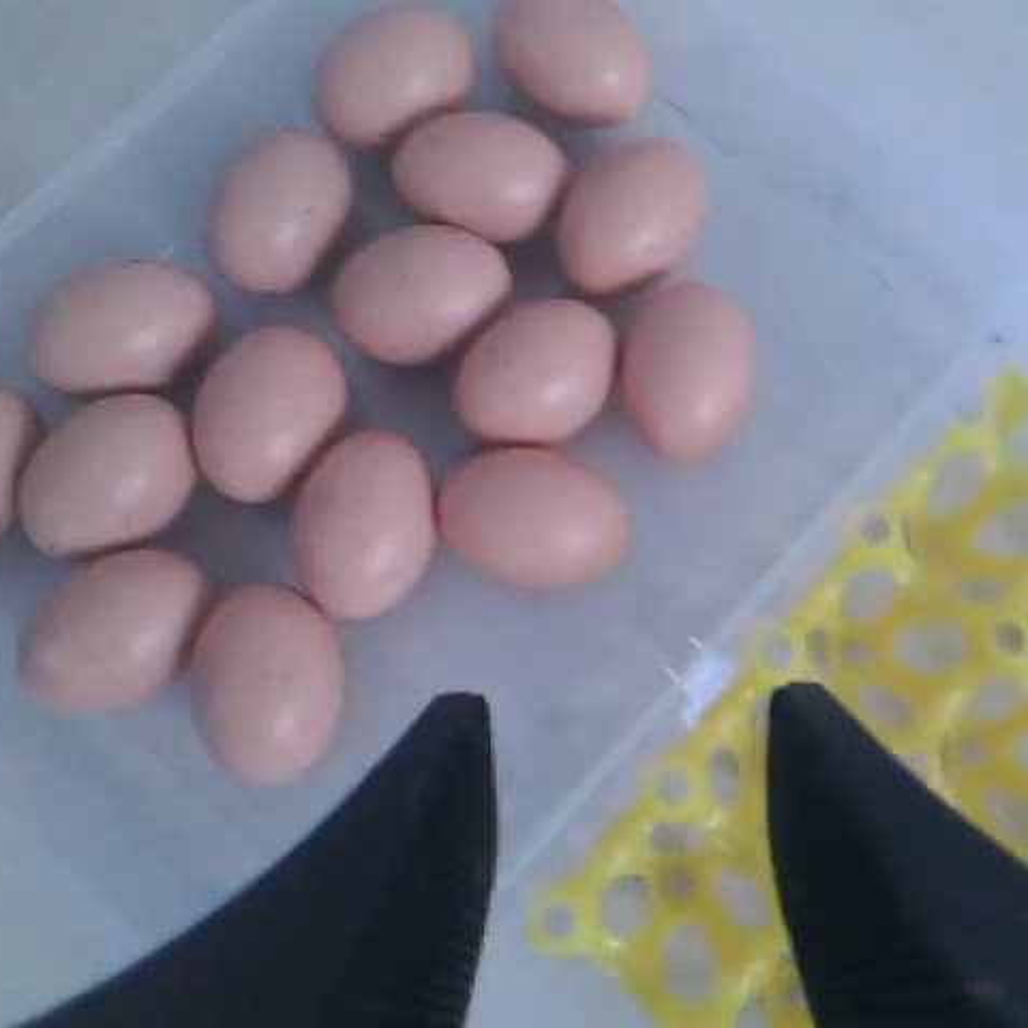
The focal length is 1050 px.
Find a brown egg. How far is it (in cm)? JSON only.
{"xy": [268, 662], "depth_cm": 30.3}
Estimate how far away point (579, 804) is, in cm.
33.6
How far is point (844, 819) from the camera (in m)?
0.09
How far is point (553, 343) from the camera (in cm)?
32.8
